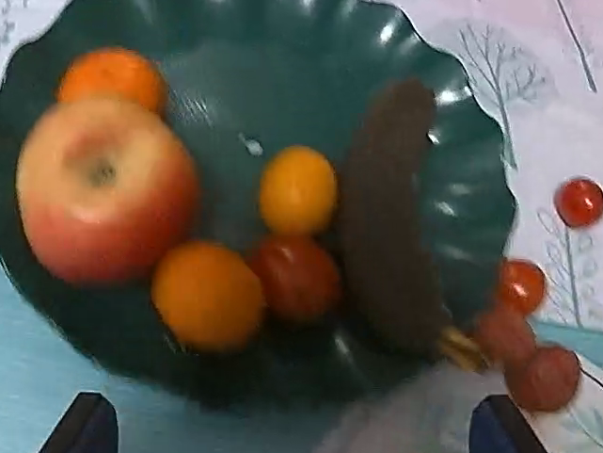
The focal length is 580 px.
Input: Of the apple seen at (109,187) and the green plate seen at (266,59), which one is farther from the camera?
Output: The green plate.
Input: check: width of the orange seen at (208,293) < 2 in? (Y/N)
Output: Y.
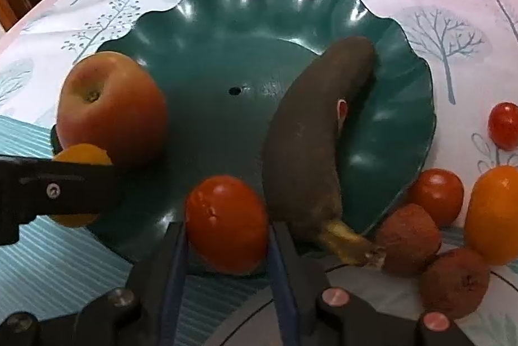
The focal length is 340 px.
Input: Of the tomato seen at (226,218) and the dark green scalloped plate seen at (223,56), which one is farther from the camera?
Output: The dark green scalloped plate.
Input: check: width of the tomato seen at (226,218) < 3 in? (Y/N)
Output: Y.
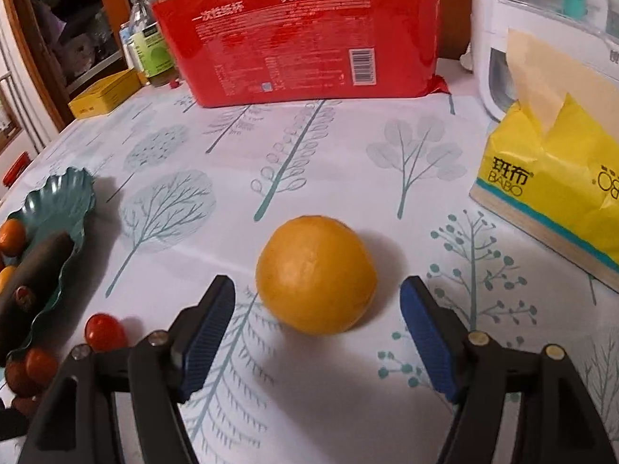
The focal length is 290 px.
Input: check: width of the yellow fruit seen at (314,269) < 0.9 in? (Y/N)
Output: N.
